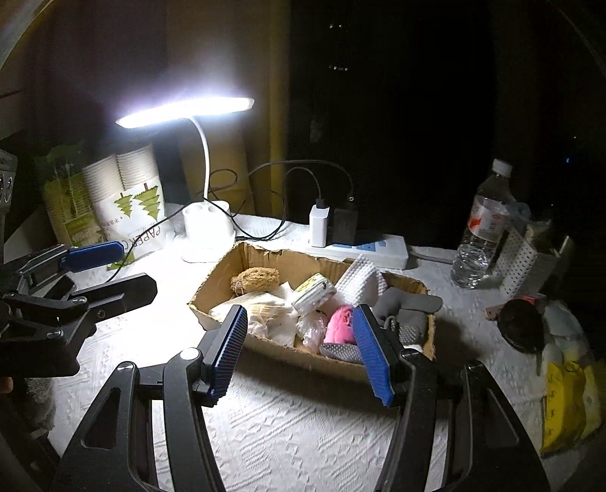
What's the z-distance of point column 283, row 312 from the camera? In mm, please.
It's about 252 millimeters away.
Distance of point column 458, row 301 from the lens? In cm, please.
Its depth is about 31 centimeters.
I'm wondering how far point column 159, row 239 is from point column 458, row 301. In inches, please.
Straight line: 22 inches.
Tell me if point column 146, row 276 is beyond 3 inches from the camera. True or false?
true
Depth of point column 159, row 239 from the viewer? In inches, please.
15 inches.
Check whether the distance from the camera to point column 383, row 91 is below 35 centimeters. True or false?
false
